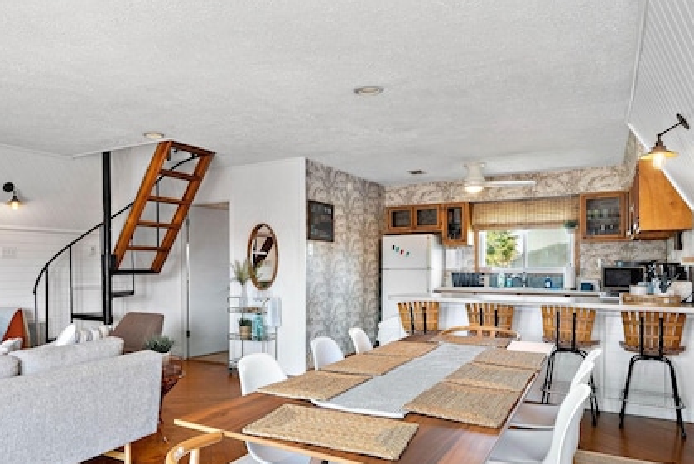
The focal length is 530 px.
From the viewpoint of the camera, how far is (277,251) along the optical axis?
235 inches

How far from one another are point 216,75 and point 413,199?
5.03 metres

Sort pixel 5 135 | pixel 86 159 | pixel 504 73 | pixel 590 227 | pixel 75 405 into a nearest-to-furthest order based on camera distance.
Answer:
pixel 75 405 < pixel 504 73 < pixel 5 135 < pixel 86 159 < pixel 590 227

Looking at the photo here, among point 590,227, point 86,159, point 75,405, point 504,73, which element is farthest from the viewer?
point 590,227

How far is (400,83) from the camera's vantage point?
11.7 feet

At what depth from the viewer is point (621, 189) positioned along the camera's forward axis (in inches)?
271

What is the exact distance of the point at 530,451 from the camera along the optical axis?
8.18 ft

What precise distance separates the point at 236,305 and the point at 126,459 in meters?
3.21

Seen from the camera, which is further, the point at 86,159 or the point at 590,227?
the point at 590,227

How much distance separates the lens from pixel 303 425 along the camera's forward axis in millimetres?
1759

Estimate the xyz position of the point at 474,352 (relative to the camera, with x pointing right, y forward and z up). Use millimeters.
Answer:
(711, 3115, -687)

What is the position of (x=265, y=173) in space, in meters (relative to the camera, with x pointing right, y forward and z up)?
(-0.94, 6.09, 0.67)

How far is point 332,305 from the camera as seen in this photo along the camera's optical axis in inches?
253

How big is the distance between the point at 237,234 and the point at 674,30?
4.69m

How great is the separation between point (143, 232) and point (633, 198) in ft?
18.1

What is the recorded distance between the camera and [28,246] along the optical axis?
6.04 metres

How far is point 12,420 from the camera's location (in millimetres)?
2421

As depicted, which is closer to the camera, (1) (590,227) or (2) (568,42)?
(2) (568,42)

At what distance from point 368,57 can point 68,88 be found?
1981mm

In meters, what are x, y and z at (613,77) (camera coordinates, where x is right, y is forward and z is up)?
(1.62, 3.56, 0.95)

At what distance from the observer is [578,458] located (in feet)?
11.7

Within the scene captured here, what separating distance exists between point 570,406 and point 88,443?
2.49 metres
